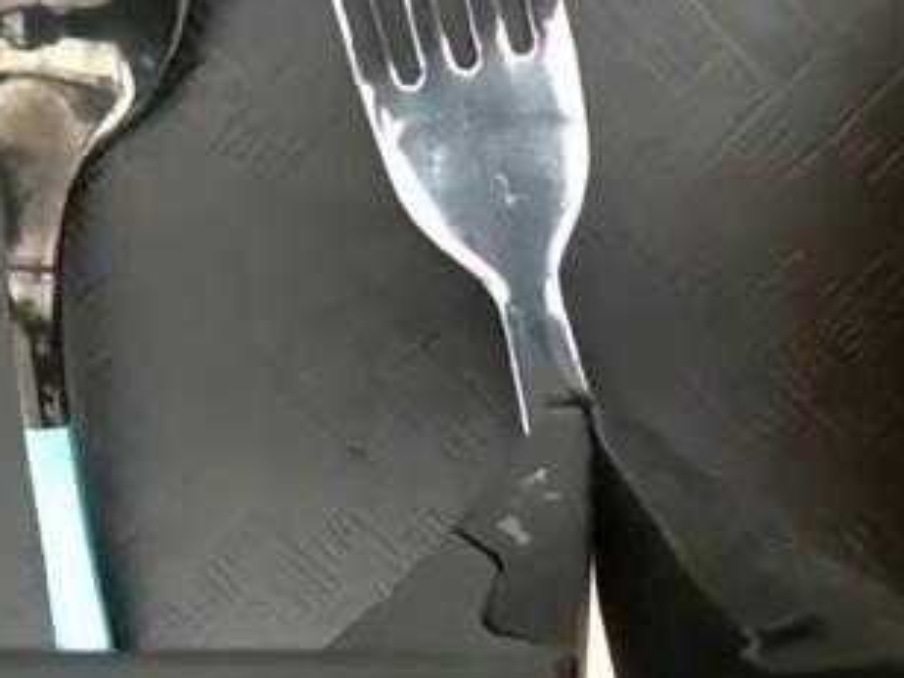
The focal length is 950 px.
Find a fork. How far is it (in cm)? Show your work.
Position in the image: (471, 92)
Edge pixels: (365, 104), (574, 45)
Apparent size = sqrt((574 - 365)^2 + (104 - 45)^2) = 217 px
Physical size: about 2.4 cm
Distance from the camera = focal length * physical size / apparent size = 950 * 2.4 / 217 = 10.5 cm
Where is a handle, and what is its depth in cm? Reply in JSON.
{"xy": [71, 579], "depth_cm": 11.5}
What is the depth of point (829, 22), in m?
0.110
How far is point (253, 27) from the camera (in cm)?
10.4
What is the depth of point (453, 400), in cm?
11.5
